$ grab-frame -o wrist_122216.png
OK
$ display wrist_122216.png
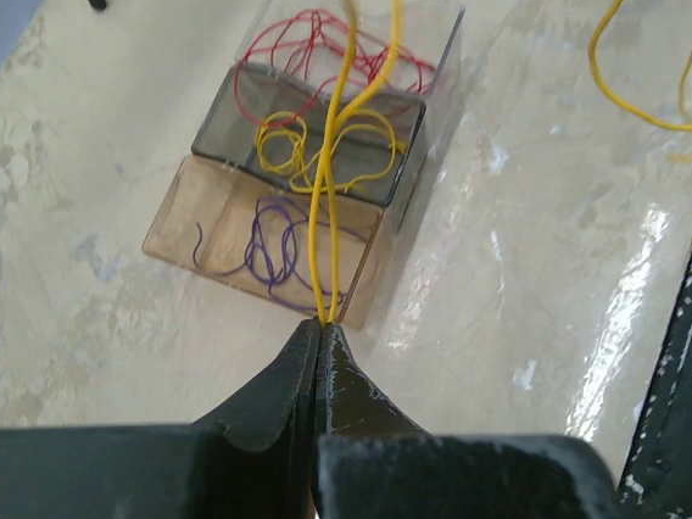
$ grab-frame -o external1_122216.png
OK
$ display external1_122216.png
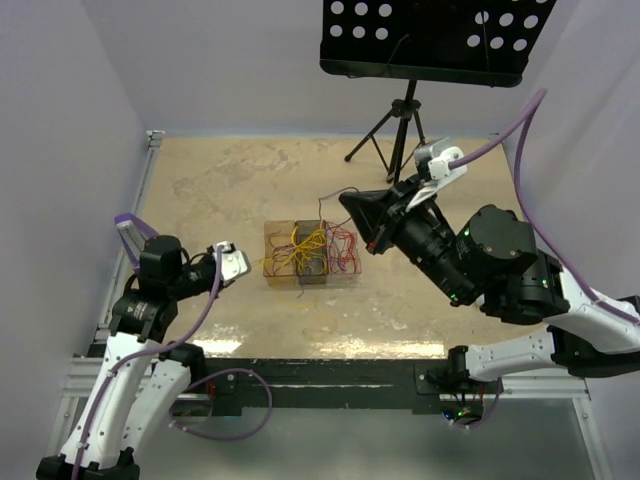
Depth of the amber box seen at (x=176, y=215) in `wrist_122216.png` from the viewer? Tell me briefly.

Roughly 0.358 meters.

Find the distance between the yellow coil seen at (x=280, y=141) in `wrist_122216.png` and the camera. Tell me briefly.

Around 0.400 meters.

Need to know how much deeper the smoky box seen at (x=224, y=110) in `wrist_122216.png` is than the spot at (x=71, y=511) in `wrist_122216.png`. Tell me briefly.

Depth difference is 0.339 meters.

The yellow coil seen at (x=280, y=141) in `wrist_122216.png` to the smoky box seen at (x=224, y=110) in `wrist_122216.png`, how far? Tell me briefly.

I'd say 0.053 meters.

